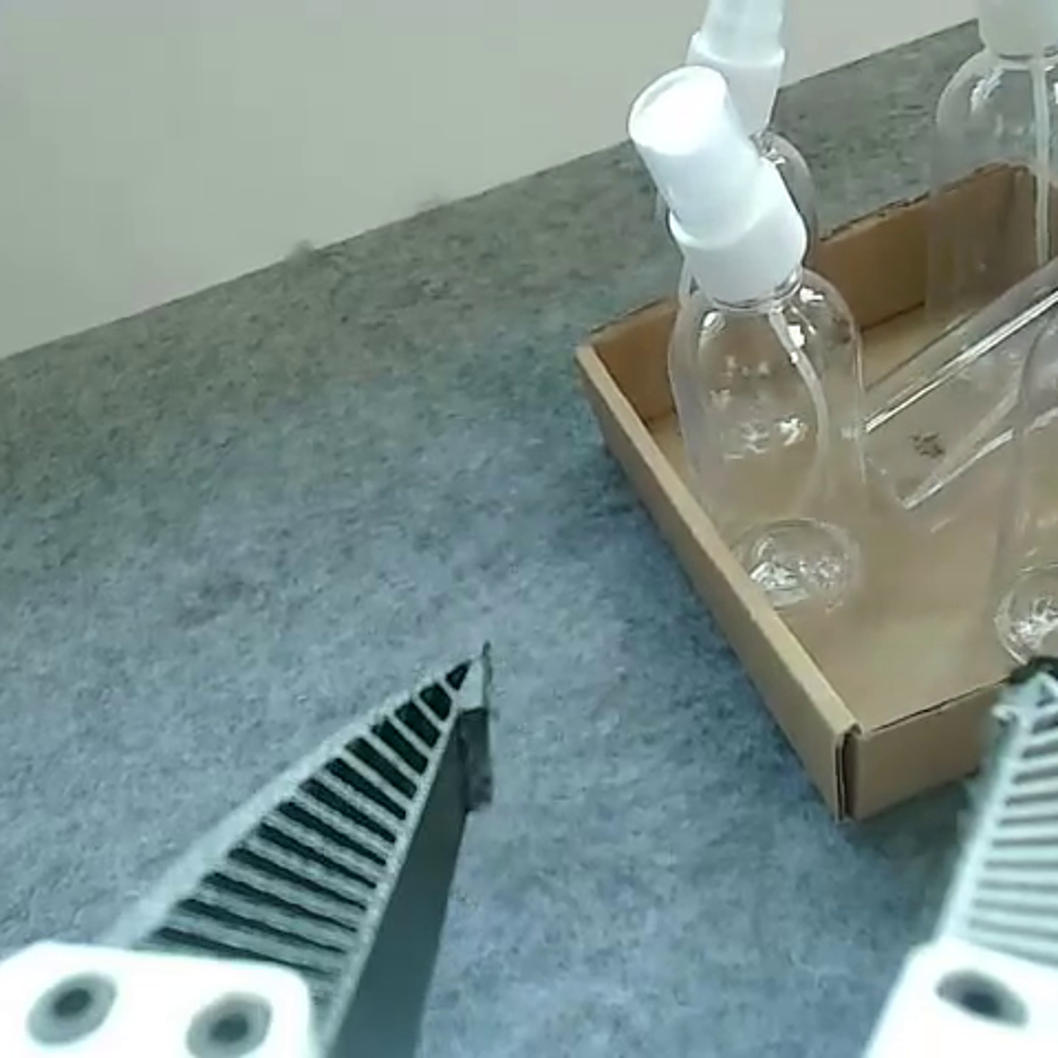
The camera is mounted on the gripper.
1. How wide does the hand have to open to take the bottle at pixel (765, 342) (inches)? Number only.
1.6
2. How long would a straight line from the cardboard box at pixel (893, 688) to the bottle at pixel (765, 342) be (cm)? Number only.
9.4
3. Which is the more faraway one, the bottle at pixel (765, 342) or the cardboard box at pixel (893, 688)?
cardboard box
